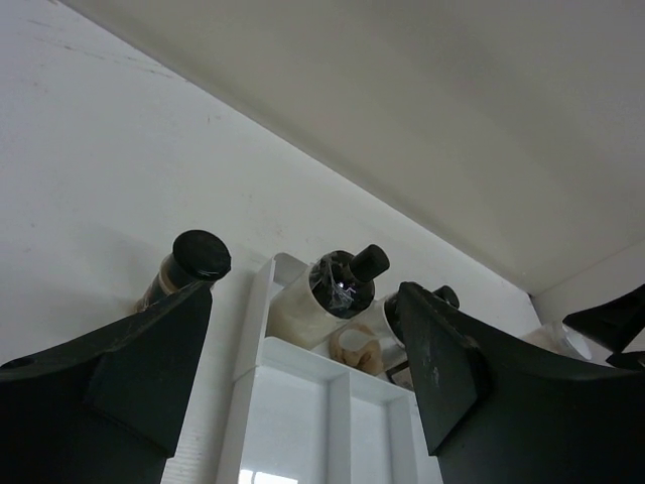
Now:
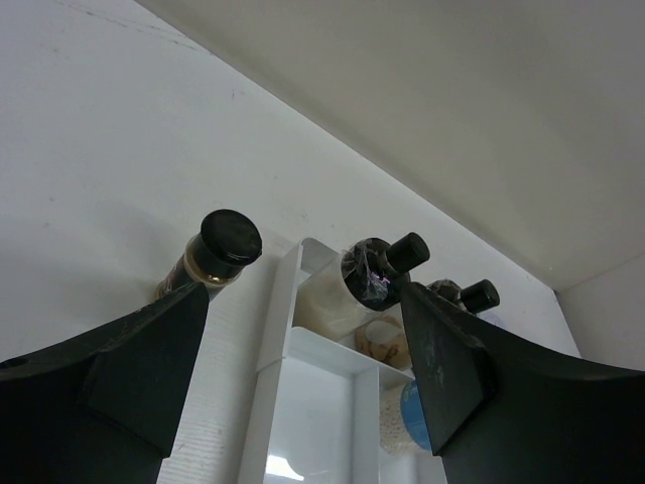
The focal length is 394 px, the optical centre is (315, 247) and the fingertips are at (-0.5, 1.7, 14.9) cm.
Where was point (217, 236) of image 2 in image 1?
[188, 255]
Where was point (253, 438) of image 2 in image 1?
[229, 444]
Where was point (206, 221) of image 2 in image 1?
[177, 241]
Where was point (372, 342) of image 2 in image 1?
[345, 349]
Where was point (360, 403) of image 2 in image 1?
[334, 409]
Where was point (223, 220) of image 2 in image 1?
[193, 240]
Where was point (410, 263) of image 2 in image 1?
[371, 273]
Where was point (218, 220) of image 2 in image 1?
[188, 240]
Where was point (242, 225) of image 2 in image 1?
[211, 243]
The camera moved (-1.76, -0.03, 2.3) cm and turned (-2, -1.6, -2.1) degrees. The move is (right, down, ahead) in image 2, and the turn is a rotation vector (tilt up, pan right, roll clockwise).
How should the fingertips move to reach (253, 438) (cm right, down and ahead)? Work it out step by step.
Same point in image 1: (229, 444)
Lens distortion: small
Without the rotation = (229, 444) rotated by (2, 1.6, 2.1) degrees = (235, 423)
Parallax in x = 235 - 253 = -18 px
Pixels from centre = 235 - 315 = -80 px
Depth = (focal length · move right - pixels from centre · move ahead) / parallax = (394 · (-1.76) - (-80) · 2.3) / (-18) = (-693.44 - (-184)) / (-18) = -509.44 / (-18) = 28.3 cm
Right of the camera = (x - centre x) · depth / focal length = (253 - 315) · 28.3 / 394 = -4.5 cm
Down from the camera = (y - centre y) · depth / focal length = (438 - 247) · 28.3 / 394 = 13.7 cm
From the fingertips = (right, down, depth) - fingertips = (-4.5, 13.7, 28.3) - (-0.5, 1.7, 14.9) = (-4.0, 12.0, 13.4) cm
Between the fingers? no
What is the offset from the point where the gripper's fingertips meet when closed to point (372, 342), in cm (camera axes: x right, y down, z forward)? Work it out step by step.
Same point in image 1: (345, 349)
Lens distortion: small
Without the rotation = (345, 349) rotated by (2, 1.6, 2.1) degrees = (352, 336)
Parallax in x = 352 - 372 = -20 px
Pixels from centre = 352 - 315 = 37 px
Depth = (focal length · move right - pixels from centre · move ahead) / parallax = (394 · (-1.76) - 37 · 2.3) / (-20) = (-693.44 - 85.1) / (-20) = -778.54 / (-20) = 38.9 cm
Right of the camera = (x - centre x) · depth / focal length = (372 - 315) · 38.9 / 394 = 5.6 cm
Down from the camera = (y - centre y) · depth / focal length = (342 - 247) · 38.9 / 394 = 9.4 cm
From the fingertips = (right, down, depth) - fingertips = (5.6, 9.4, 38.9) - (-0.5, 1.7, 14.9) = (6.1, 7.7, 24.0) cm
Between the fingers? no
